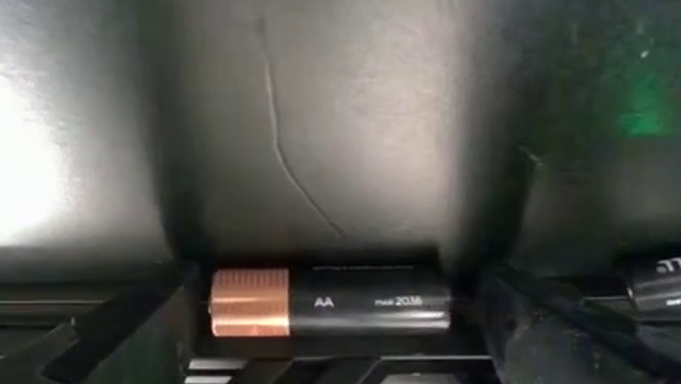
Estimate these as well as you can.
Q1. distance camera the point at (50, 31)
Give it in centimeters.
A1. roughly 6.0 cm

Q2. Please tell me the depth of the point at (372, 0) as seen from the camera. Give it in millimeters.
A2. roughly 60 mm

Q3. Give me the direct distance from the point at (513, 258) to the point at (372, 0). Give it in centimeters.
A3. roughly 7.1 cm

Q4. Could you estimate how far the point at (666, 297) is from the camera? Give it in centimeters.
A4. roughly 10.8 cm

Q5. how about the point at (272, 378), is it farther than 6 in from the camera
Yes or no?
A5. no

